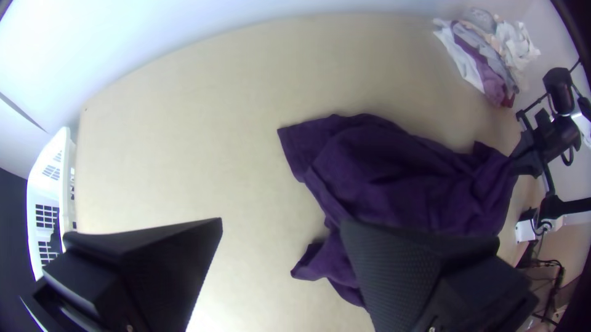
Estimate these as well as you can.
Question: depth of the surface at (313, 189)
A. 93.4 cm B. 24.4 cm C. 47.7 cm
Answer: B

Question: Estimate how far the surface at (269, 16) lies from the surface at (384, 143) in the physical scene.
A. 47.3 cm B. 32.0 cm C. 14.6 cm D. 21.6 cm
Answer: A

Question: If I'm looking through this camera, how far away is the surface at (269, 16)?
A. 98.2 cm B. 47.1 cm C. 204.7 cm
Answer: B

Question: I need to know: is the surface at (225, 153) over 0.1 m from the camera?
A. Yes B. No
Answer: A

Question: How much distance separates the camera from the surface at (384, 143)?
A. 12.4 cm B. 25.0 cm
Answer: B

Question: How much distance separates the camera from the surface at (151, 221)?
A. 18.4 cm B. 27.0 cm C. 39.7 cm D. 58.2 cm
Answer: B

